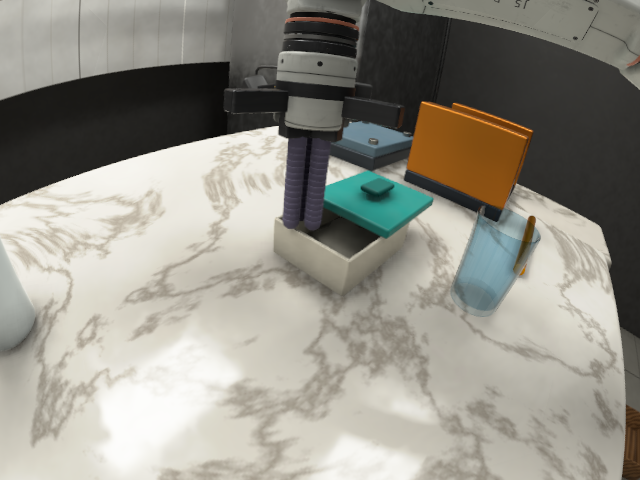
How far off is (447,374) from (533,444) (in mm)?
102

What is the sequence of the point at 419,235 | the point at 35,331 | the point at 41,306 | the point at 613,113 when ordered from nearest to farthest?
the point at 35,331 < the point at 41,306 < the point at 419,235 < the point at 613,113

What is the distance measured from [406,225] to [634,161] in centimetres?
210.3

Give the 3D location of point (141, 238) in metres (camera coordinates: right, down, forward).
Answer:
(-0.218, -0.002, 0.342)

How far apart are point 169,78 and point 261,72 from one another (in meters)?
0.828

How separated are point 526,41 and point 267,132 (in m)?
1.873

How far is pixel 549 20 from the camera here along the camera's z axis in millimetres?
147

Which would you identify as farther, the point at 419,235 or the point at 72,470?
the point at 419,235

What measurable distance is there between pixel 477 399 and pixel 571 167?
2.096 meters

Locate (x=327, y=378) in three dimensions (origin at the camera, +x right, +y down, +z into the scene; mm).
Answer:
(6, 106, 226)

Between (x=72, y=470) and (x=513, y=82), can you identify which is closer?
(x=72, y=470)

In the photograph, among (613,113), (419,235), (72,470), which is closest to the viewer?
(72,470)

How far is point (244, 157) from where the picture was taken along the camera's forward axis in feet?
1.974

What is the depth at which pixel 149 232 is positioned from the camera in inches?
13.96

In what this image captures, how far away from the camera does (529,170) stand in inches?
69.25

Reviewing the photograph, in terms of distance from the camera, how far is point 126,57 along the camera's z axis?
4.286ft

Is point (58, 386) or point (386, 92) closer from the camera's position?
point (58, 386)

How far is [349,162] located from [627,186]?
2023 mm

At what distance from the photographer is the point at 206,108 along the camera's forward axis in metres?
2.226

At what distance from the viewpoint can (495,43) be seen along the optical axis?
1.563 m

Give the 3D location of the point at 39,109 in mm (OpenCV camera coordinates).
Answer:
(-1683, -783, 1236)

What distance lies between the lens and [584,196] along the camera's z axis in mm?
1543

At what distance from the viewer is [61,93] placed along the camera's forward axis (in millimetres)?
1309
